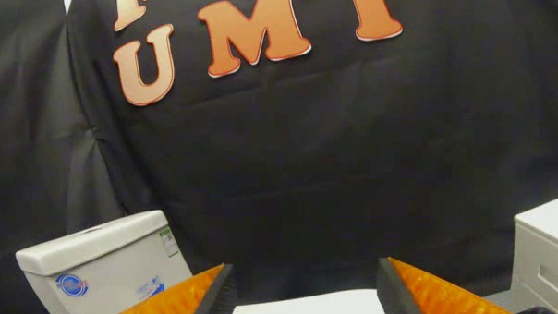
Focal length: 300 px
How far is the spot at pixel <512, 130> from me, looking through this camera, in millimetres?
=> 971
From the camera, how far is the spot at pixel <206, 258>, in millimetres?
=> 1433
Need depth of the spot at pixel <498, 18> from the camera. Use millimetres.
=> 899
Tell which is farther away: the spot at pixel <541, 176> or the spot at pixel <140, 101>.
=> spot at pixel <140, 101>
